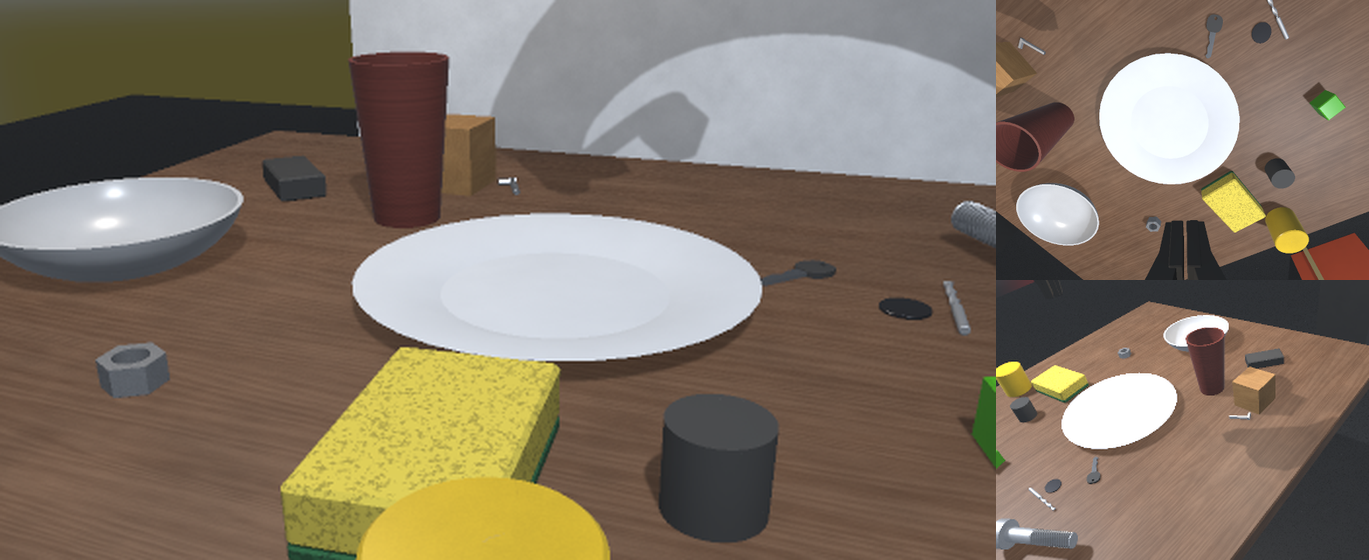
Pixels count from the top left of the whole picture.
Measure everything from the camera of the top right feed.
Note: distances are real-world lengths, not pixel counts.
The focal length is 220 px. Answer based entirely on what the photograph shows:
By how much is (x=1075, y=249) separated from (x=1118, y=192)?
7.74 inches

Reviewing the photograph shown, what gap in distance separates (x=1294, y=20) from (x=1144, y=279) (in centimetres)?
59.8

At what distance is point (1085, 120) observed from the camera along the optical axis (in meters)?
0.361

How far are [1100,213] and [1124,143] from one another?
177mm

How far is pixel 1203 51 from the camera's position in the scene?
0.313 m

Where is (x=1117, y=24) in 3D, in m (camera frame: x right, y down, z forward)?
(-0.088, -0.155, 0.300)

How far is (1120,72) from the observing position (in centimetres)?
31.4

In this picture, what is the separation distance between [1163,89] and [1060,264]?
208.9cm

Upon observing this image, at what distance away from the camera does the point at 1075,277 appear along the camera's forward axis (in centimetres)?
190.4

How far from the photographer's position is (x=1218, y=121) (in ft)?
1.144

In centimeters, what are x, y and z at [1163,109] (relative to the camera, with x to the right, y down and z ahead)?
(-3.0, -4.8, 34.7)

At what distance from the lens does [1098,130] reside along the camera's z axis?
36.9cm

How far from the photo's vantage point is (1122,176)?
408 millimetres

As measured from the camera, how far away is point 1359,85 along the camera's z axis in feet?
1.086
